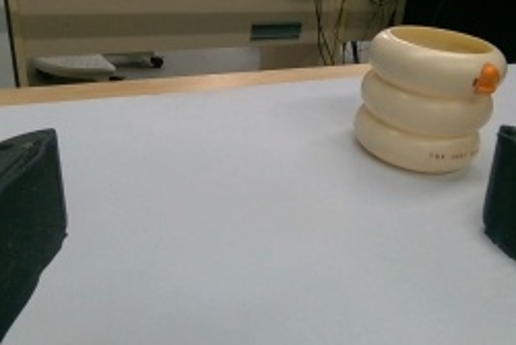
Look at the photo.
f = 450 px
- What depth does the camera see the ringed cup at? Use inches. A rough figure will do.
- About 13 inches.
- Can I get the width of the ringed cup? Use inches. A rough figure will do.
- About 4 inches.
